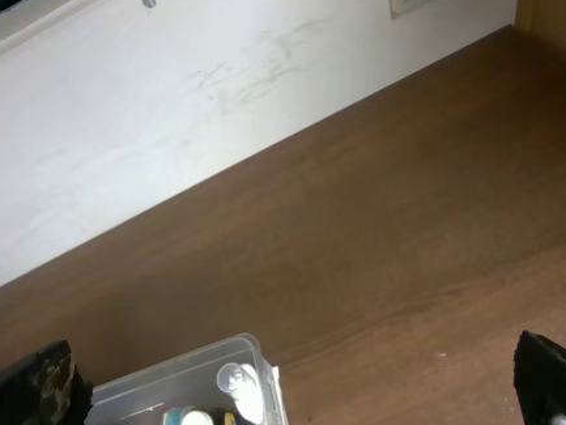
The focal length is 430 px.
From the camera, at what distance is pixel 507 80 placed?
0.723 metres

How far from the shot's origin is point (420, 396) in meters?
0.494

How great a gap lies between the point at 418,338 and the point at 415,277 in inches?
3.26

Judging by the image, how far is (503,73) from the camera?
734mm

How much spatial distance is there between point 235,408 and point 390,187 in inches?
15.54

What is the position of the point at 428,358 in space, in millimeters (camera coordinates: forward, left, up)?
(515, -175, -177)

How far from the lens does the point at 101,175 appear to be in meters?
0.739

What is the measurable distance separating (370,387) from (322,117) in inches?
19.42

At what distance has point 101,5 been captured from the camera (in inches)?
21.76

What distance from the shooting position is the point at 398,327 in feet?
1.795

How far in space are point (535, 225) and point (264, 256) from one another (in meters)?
0.385

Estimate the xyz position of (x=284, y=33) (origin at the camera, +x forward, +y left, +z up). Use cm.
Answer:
(66.6, -0.2, 28.3)

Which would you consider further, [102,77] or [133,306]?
[133,306]

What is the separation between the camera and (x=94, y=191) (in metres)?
0.757

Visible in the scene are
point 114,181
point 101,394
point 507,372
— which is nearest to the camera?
point 507,372

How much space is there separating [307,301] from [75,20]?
0.497m

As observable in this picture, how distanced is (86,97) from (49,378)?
0.643 m

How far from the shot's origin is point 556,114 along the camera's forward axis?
65.3 cm

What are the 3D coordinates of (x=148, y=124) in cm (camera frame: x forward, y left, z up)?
(69.8, 22.3, 14.5)

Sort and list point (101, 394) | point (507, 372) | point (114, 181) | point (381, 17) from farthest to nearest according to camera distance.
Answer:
point (114, 181), point (381, 17), point (101, 394), point (507, 372)

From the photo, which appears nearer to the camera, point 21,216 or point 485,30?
point 21,216

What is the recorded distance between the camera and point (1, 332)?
0.768 metres
